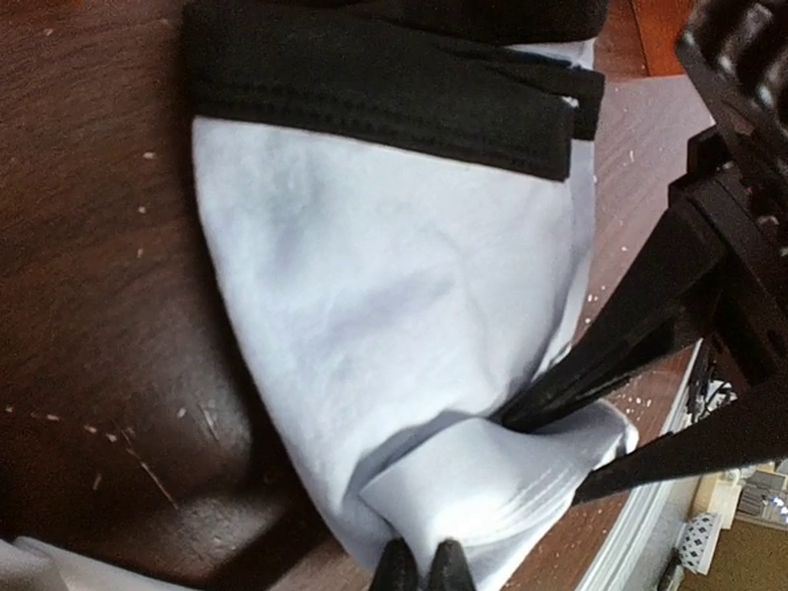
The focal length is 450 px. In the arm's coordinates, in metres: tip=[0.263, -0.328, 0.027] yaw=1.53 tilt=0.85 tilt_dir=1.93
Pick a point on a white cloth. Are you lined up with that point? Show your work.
White cloth: pixel (401, 285)
Where the gripper would land if lowered straight down: (363, 523)
Offset right in the image ≈ 0.003 m
Offset up in the image ≈ 0.061 m
Image right, in the arm's axes = (cos(yaw), sin(yaw)) = (cos(1.53), sin(1.53)) = (0.041, 0.999)
Image up, in the arm's axes = (-sin(yaw), cos(yaw)) = (-0.999, 0.041)
Move = offset right × image right + offset up × image up = 0.003 × (0.041, 0.999) + 0.061 × (-0.999, 0.041) = (-0.061, 0.005) m
New position = tip + move = (0.263, -0.328) + (-0.061, 0.005) = (0.202, -0.323) m
Length of the move = √((-0.061)² + 0.005²) = 0.061 m
Lined up (within 0.02 m)? 0.061 ≥ 0.02, so no
